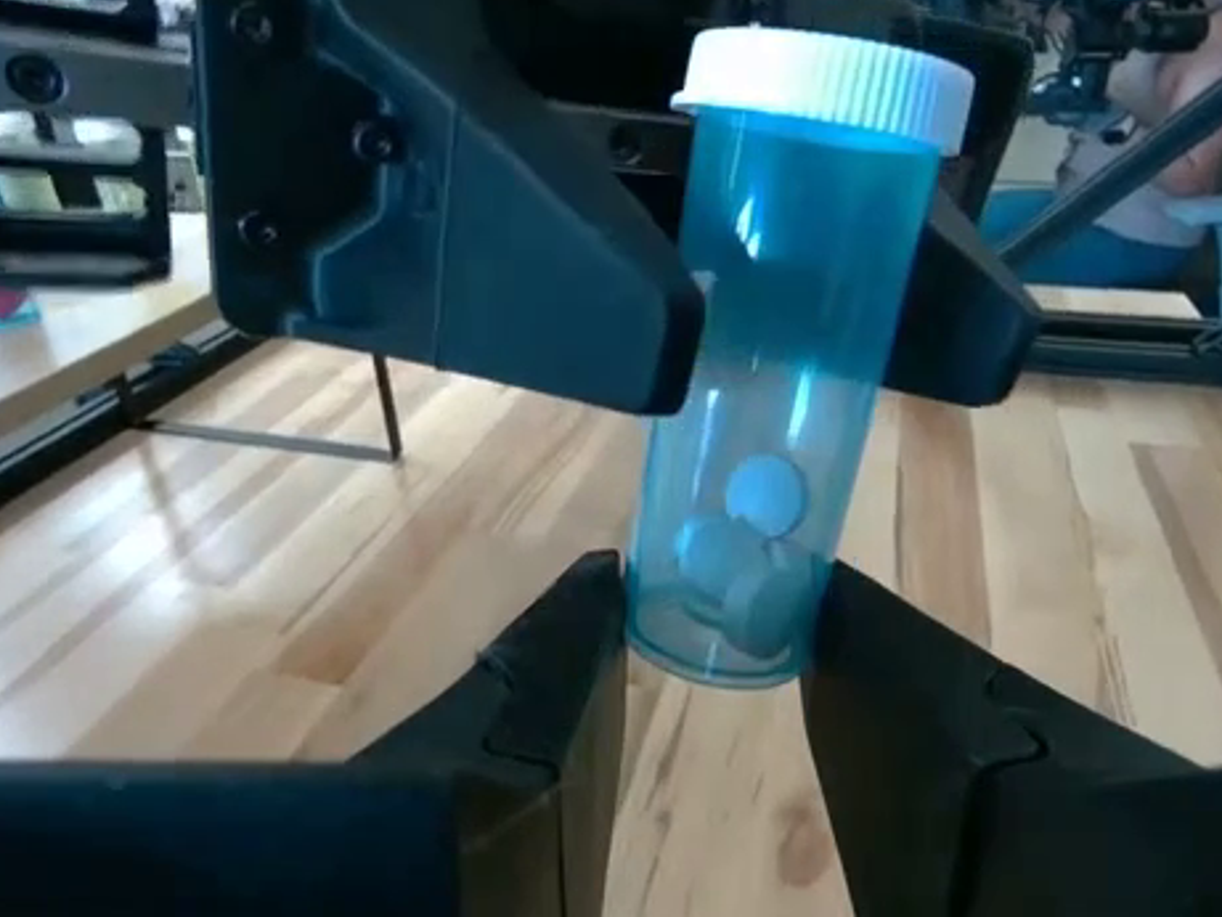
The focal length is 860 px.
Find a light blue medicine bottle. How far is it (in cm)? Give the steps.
Position in the image: (762, 417)
Opposite edges: (655, 661), (842, 39)
Size in pixels = sqrt((842 - 655)^2 + (661 - 39)^2) = 650 px
True size: about 6.4 cm
Depth = focal length * true size / size in pixels = 860 * 6.4 / 650 = 8.5 cm
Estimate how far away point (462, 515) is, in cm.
46.7
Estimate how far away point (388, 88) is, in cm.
9.1
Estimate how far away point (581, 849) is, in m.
0.066
